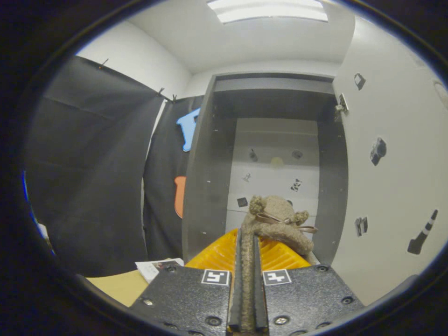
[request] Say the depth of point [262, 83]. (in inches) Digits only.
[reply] 14.3
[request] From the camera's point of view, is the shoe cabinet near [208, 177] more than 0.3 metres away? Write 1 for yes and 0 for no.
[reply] 1
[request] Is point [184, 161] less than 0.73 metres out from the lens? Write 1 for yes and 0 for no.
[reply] 0
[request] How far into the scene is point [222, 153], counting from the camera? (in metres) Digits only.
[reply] 0.514
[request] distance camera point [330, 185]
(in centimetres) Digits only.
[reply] 36.9
